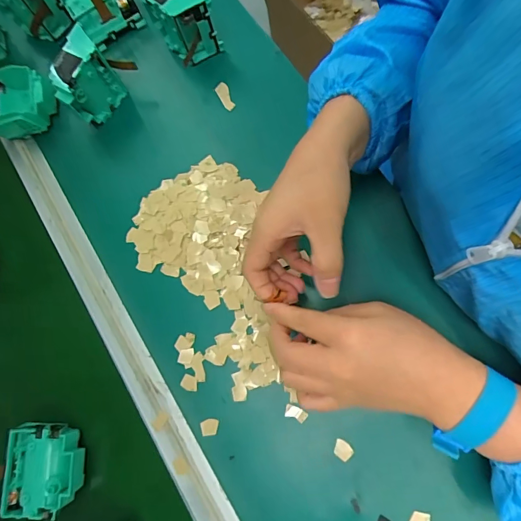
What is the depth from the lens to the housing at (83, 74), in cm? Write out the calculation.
Opposite edges: (60, 50), (111, 115)
Real span across the line of sight ≈ 9.0 cm
Span in the image = √((111 − 60)² + (115 − 50)²) = 83 px
Focal length ≈ 400 px
Depth = focal length × real span ÷ span in the image = 400 × 9.0 ÷ 83 = 43.4 cm
